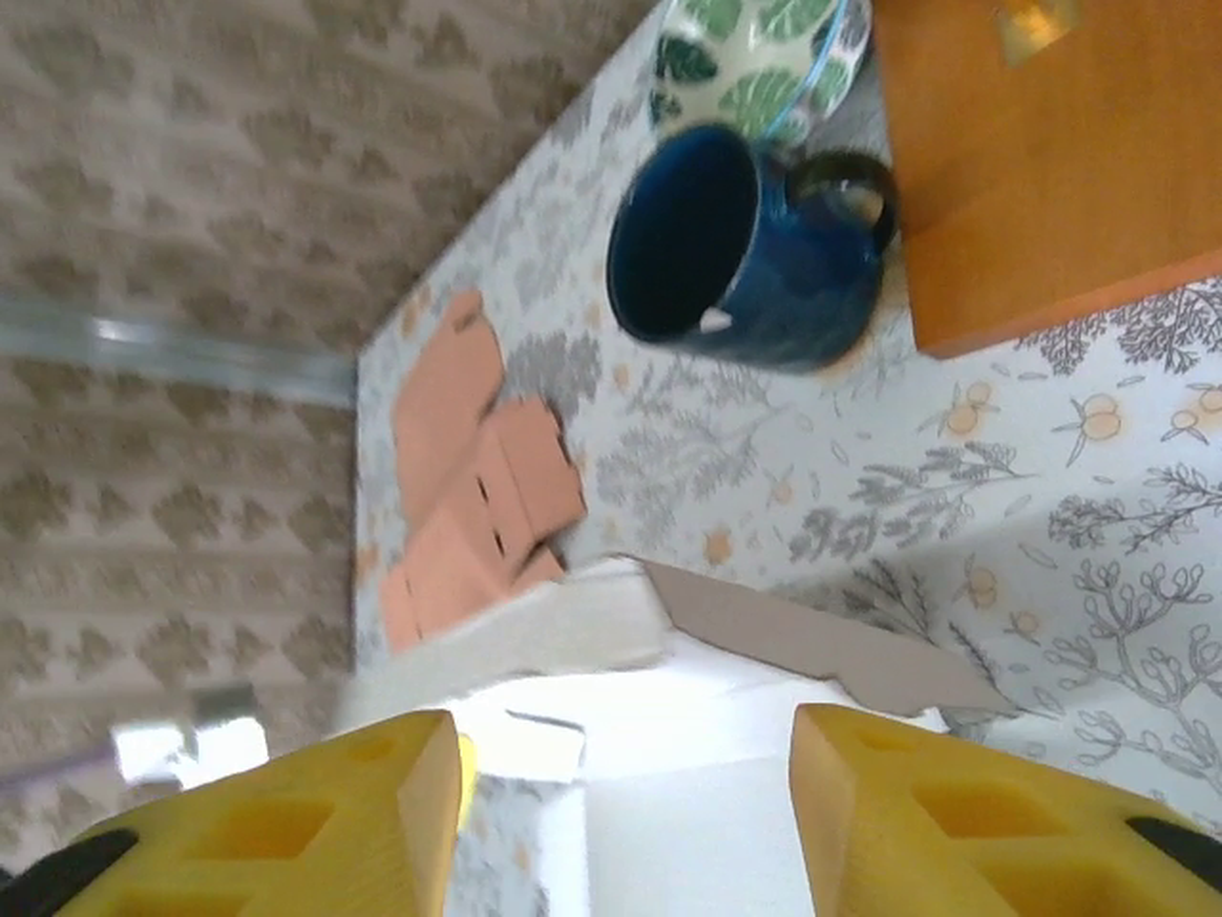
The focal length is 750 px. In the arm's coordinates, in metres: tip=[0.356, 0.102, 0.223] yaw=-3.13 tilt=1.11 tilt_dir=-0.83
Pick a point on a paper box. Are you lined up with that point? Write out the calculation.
Paper box: at (673, 639)
Spot straight below the gripper: (1201, 693)
Error right in the image ~ -0.050 m
Error up in the image ~ 0.016 m
Image right, in the arm's axes = (cos(yaw), sin(yaw)) = (cos(-3.13), sin(-3.13)) = (-1.000, -0.012)
Image up, in the arm's axes = (-sin(yaw), cos(yaw)) = (0.012, -1.000)
Move = error right * image right + error up * image up = -0.050 * (-1.000, -0.012) + 0.016 * (0.012, -1.000) = (0.050, -0.015) m
New position = tip + move = (0.356, 0.102) + (0.050, -0.015) = (0.406, 0.087) m
Distance to move = sqrt(0.050**2 + (-0.015)**2) = 0.052 m
Lined up (within 0.02 m)? 0.052 >= 0.02, so no
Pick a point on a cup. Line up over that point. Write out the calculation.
Cup: at (701, 272)
Spot straight below the gripper: (1201, 693)
Error right in the image ~ -0.141 m
Error up in the image ~ 0.187 m
Image right, in the arm's axes = (cos(yaw), sin(yaw)) = (cos(-3.13), sin(-3.13)) = (-1.000, -0.012)
Image up, in the arm's axes = (-sin(yaw), cos(yaw)) = (0.012, -1.000)
Move = error right * image right + error up * image up = -0.141 * (-1.000, -0.012) + 0.187 * (0.012, -1.000) = (0.143, -0.185) m
New position = tip + move = (0.356, 0.102) + (0.143, -0.185) = (0.499, -0.083) m
Distance to move = sqrt(0.143**2 + (-0.185)**2) = 0.234 m
Lined up already (within 0.02 m)? 0.234 >= 0.02, so no
